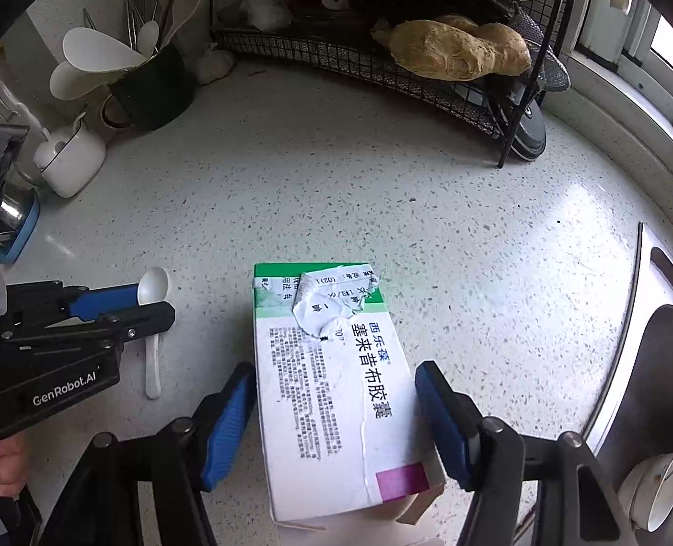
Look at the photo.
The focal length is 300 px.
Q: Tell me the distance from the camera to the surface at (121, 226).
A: Estimated at 20.1 cm.
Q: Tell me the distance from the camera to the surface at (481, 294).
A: Estimated at 14.6 cm.
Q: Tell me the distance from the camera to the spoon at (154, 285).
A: Estimated at 17.1 cm.
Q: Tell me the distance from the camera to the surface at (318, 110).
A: Estimated at 22.4 cm.
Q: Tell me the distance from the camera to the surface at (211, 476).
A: Estimated at 5.9 cm.
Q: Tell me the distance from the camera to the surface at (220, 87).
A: Estimated at 27.0 cm.
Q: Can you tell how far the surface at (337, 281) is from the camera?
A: Looks like 12.1 cm.
